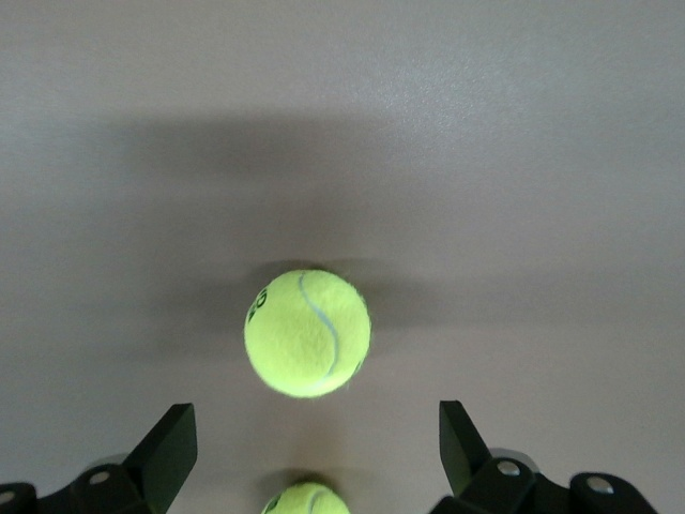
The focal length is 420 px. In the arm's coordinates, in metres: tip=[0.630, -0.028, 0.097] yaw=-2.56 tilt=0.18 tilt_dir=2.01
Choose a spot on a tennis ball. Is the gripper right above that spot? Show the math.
Tennis ball: pixel (307, 323)
Going straight down, the gripper lands at: (323, 360)
Offset right in the picture ≈ -0.008 m
Offset up in the picture ≈ 0.016 m
Picture right, in the arm's axes = (cos(yaw), sin(yaw)) = (cos(-2.56), sin(-2.56)) = (-0.836, -0.549)
Picture up, in the arm's axes = (-sin(yaw), cos(yaw)) = (0.549, -0.836)
Move = offset right × picture right + offset up × picture up = -0.008 × (-0.836, -0.549) + 0.016 × (0.549, -0.836) = (0.015, -0.009) m
Goal = tip + move = (0.630, -0.028) + (0.015, -0.009) = (0.645, -0.037) m
Distance to move = √(0.015² + (-0.009)²) = 0.017 m
Lined up (within 0.02 m)? 0.017 < 0.02, so yes
